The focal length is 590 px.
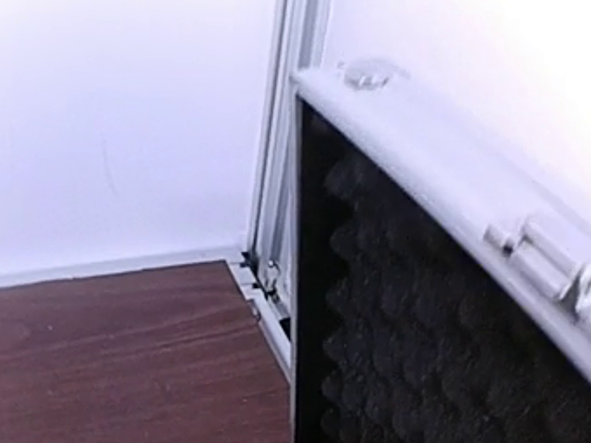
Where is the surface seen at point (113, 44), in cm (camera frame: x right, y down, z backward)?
(-12.4, -12.4, -38.4)

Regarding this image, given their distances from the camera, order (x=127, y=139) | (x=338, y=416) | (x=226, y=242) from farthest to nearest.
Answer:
(x=226, y=242), (x=127, y=139), (x=338, y=416)

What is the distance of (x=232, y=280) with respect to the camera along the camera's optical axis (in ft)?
1.535

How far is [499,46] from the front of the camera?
0.831ft

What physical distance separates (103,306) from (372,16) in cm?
27.6

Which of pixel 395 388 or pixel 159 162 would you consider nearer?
pixel 395 388

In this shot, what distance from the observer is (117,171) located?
43.5 centimetres

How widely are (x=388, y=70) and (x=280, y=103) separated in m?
0.280

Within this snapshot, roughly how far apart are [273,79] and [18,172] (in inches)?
8.03

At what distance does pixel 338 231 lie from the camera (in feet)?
0.624

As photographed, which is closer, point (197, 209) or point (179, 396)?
point (179, 396)

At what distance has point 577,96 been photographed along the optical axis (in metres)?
0.215

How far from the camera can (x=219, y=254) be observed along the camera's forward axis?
0.497 meters

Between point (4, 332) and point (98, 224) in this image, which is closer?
point (4, 332)

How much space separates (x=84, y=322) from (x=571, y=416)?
1.183 ft

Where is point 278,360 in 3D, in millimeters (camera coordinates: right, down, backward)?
(-11, 95, -398)

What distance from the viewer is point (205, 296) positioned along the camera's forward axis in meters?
0.444

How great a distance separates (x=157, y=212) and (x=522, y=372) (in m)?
0.389

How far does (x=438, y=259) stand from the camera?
141mm

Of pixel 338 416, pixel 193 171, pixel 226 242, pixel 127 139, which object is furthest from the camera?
pixel 226 242

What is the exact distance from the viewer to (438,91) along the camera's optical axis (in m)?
0.302

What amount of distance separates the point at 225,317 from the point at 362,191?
27.8cm

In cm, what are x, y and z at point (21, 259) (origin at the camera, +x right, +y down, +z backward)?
(-22.0, 2.9, -43.9)
